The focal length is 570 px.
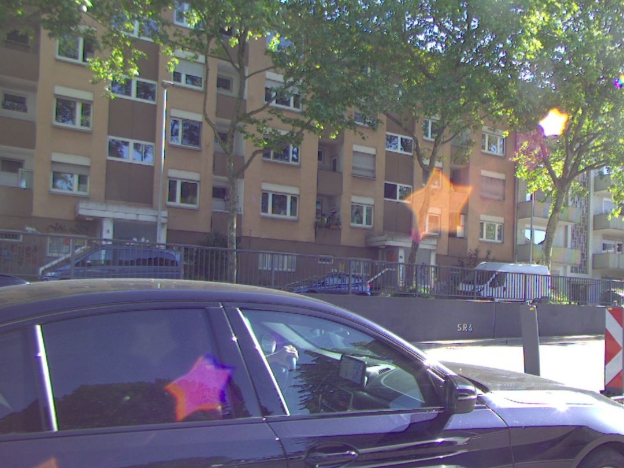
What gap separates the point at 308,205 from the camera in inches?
1204

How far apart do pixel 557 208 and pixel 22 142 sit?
27.7 metres

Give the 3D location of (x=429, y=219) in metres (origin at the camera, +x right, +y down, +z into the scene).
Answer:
(7.20, -0.85, 34.62)

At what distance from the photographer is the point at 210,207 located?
28223 mm

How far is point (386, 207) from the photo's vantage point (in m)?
33.1

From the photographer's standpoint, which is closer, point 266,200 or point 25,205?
point 25,205

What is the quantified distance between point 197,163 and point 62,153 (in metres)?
5.80

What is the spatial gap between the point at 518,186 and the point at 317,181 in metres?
15.3

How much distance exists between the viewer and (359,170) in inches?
1269

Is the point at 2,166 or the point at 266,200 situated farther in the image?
the point at 266,200

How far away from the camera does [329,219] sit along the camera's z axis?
30.6m

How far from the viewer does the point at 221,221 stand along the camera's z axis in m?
28.4

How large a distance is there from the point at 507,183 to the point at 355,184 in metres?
11.9

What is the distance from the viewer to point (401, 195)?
114 feet

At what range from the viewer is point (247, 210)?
29034 millimetres

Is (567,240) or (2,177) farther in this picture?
(567,240)

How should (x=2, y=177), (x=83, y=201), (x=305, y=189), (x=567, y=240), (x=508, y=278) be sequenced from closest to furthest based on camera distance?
(x=83, y=201)
(x=2, y=177)
(x=508, y=278)
(x=305, y=189)
(x=567, y=240)

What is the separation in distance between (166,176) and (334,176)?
29.5 feet

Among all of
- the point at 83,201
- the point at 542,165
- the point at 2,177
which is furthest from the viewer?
the point at 542,165

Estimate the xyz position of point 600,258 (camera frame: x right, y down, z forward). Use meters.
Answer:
(20.85, 1.69, 39.90)

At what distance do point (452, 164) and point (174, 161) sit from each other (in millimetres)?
18056

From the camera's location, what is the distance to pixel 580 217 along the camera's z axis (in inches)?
1611

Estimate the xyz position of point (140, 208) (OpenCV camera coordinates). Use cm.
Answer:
(-721, -99, 2471)
